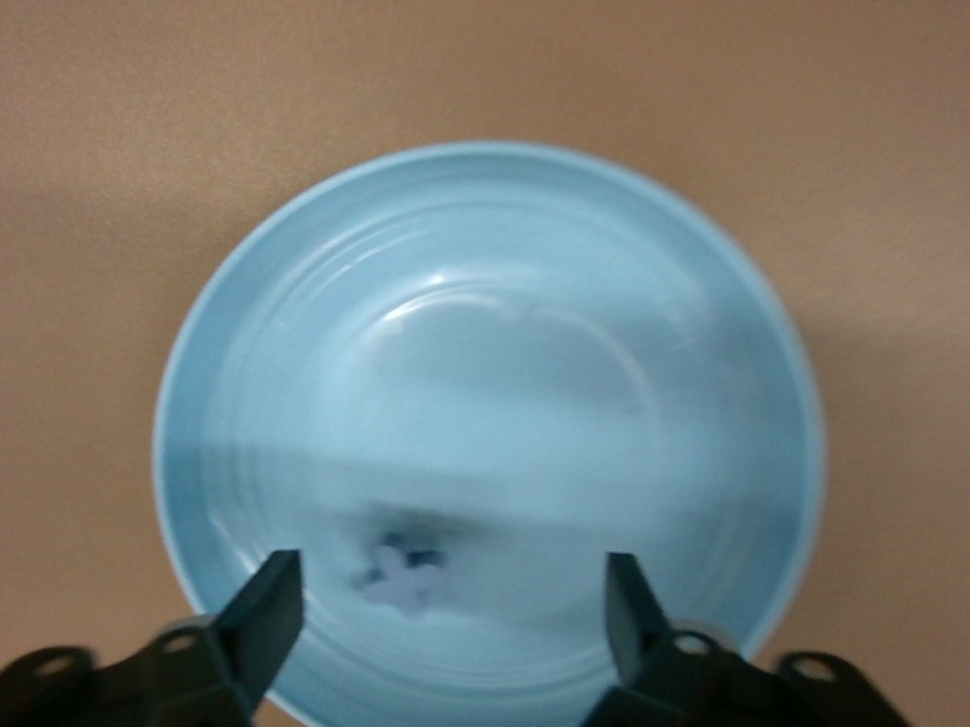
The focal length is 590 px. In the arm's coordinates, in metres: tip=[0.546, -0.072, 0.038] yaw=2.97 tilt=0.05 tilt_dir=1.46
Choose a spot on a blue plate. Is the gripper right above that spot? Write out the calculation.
Blue plate: at (496, 356)
Going straight down, the gripper lands at: (459, 537)
Offset right in the picture ≈ 0.013 m
Offset up in the picture ≈ 0.061 m
Picture right, in the arm's axes = (cos(yaw), sin(yaw)) = (cos(2.97), sin(2.97)) = (-0.985, 0.171)
Picture up, in the arm's axes = (-sin(yaw), cos(yaw)) = (-0.171, -0.985)
Move = offset right × picture right + offset up × picture up = 0.013 × (-0.985, 0.171) + 0.061 × (-0.171, -0.985) = (-0.023, -0.058) m
New position = tip + move = (0.546, -0.072) + (-0.023, -0.058) = (0.523, -0.130) m
Length of the move = √((-0.023)² + (-0.058)²) = 0.062 m
Lined up (within 0.02 m)? 0.062 ≥ 0.02, so no
